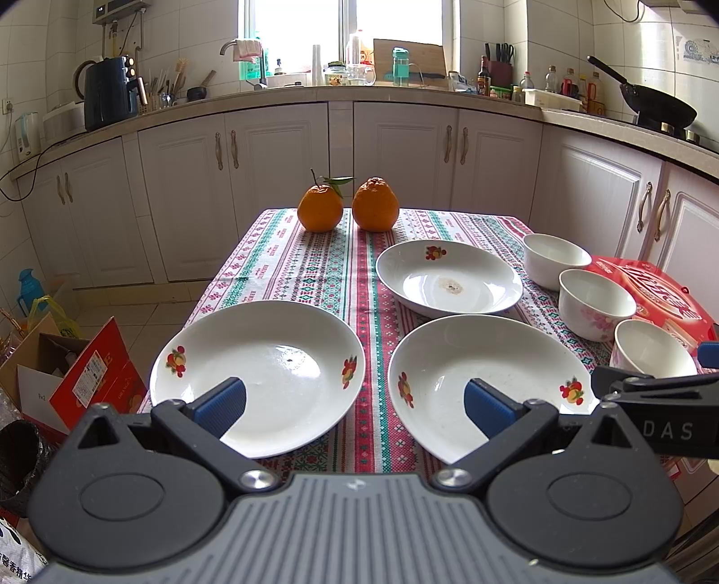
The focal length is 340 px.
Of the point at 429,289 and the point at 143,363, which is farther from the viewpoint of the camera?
the point at 143,363

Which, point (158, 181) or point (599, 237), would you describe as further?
point (158, 181)

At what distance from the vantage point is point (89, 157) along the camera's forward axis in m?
0.96

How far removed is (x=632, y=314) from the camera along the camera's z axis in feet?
0.91

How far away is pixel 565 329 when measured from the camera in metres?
0.35

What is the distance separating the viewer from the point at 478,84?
4.257 feet

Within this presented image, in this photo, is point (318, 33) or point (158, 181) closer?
point (158, 181)

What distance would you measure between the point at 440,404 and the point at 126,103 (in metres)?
1.49

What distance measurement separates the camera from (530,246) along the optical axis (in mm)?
450

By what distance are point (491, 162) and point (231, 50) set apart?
3.926 feet

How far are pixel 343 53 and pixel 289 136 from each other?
74.0 centimetres

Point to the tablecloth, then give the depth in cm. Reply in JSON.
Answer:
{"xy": [297, 265], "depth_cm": 46.6}

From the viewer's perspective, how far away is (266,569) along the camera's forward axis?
0.121 feet

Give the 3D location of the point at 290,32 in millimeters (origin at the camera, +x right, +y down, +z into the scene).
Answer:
(-332, -1358, 1260)

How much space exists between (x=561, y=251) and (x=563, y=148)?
81.9cm

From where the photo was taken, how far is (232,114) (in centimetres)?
98.3

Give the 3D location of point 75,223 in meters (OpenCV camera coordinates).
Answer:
(-1.287, -0.358, 1.105)

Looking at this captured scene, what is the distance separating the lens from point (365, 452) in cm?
22.6
